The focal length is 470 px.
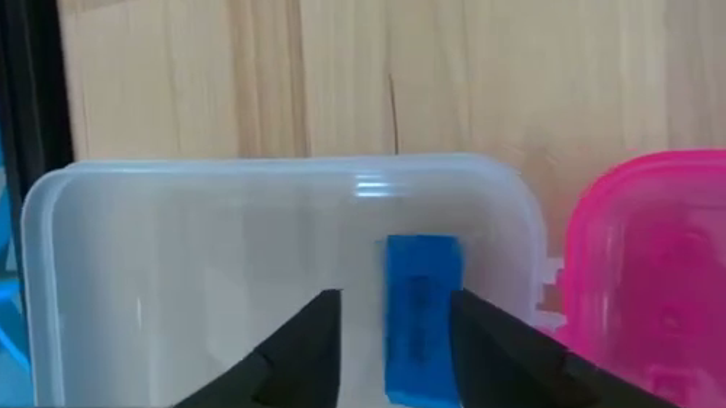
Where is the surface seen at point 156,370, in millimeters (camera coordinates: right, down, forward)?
(-74, 60, 164)

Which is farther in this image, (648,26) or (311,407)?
(648,26)

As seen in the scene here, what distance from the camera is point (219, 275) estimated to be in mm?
153

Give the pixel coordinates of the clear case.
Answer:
(185, 270)

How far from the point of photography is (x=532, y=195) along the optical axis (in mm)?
124

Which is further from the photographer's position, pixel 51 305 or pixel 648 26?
pixel 51 305

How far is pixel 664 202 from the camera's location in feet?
0.375

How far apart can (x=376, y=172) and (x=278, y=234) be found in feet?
0.122

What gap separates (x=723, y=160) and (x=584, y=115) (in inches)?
1.27

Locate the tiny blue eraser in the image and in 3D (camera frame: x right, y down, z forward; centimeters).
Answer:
(420, 321), at (1.4, 3.0, 11.7)

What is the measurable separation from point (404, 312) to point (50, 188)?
0.457 ft

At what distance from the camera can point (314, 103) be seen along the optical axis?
5.48 inches

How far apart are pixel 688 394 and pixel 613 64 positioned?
0.274ft

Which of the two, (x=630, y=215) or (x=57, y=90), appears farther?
(x=57, y=90)

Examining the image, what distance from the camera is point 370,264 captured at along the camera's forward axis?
5.42 inches

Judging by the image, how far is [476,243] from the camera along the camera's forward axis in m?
0.128

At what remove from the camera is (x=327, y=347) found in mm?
76

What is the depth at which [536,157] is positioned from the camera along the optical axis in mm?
123

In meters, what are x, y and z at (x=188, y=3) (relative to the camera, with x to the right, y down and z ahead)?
(-0.055, -0.063, 0.149)
